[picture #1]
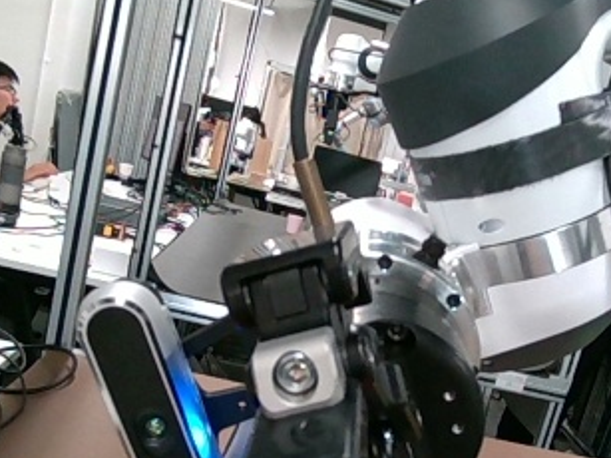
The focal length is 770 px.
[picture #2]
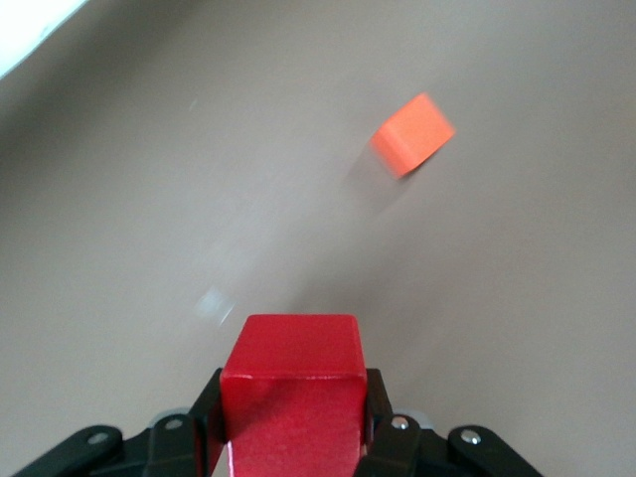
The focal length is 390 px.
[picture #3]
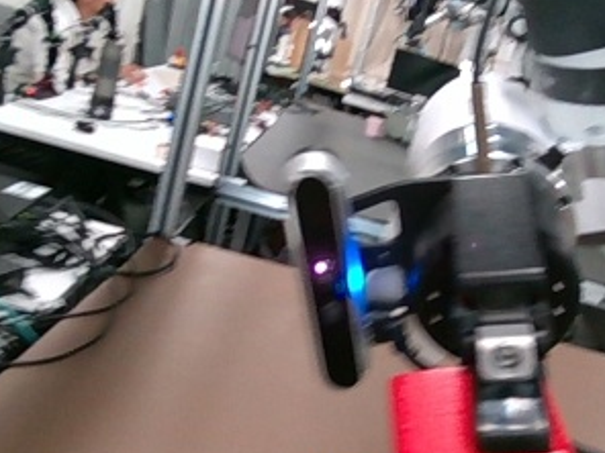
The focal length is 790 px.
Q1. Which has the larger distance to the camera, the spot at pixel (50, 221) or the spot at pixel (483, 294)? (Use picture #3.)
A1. The spot at pixel (50, 221).

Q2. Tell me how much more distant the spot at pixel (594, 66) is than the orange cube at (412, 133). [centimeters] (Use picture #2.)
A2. 7.6 cm.

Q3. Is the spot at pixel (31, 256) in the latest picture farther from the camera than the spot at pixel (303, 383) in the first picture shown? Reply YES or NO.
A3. YES.

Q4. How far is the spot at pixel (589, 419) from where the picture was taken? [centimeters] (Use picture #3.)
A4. 119.3 cm.

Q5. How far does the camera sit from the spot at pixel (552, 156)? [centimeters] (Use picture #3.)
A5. 45.4 cm.

